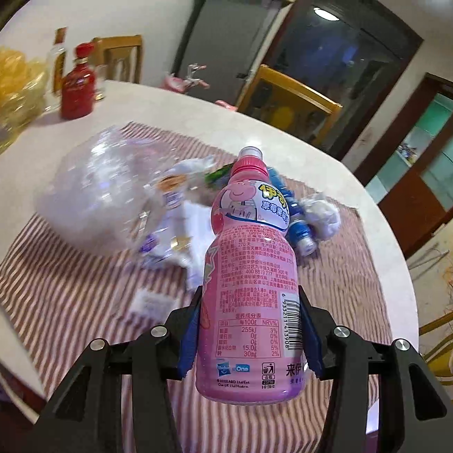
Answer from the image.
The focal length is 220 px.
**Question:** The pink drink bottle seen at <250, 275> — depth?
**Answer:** 9.2 cm

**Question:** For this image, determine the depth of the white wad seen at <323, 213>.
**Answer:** 32.1 cm

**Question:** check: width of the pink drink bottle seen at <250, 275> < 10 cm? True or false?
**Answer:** True

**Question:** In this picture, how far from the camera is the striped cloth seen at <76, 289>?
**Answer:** 16.8 cm

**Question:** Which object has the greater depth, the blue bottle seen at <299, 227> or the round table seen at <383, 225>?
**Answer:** The round table

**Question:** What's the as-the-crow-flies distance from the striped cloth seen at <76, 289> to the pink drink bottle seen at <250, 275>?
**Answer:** 20.4 cm

